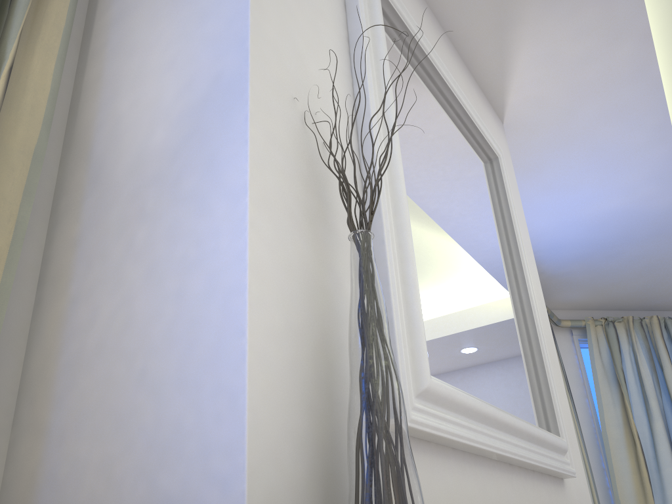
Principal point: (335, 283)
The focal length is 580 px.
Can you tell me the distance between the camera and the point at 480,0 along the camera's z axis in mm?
1592

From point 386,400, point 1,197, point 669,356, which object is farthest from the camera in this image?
point 669,356

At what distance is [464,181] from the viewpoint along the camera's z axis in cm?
134

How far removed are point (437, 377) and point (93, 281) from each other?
50 centimetres

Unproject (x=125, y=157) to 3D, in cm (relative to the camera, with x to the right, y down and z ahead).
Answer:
(-28, -17, 78)

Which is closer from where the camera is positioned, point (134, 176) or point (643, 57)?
point (134, 176)

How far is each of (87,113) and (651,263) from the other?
309 cm

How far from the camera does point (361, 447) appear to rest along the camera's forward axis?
55cm

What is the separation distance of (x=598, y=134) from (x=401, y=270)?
1667 millimetres

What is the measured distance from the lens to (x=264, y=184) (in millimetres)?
639

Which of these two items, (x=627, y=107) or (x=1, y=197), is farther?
(x=627, y=107)

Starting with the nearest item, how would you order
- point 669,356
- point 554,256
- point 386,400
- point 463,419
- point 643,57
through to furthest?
point 386,400
point 463,419
point 643,57
point 554,256
point 669,356

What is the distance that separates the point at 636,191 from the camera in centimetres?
250

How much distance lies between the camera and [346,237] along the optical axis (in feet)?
2.53

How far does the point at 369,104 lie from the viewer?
910 millimetres

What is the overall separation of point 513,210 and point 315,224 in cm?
100

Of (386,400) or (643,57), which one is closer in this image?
(386,400)

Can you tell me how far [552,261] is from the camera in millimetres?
3066

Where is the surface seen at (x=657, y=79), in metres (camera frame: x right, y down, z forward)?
(1.05, -0.67, 1.90)

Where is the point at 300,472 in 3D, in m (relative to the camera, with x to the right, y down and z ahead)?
(-0.03, 0.18, 0.55)

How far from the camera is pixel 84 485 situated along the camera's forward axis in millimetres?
602

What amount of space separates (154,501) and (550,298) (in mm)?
3335

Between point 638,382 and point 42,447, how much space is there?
354 centimetres
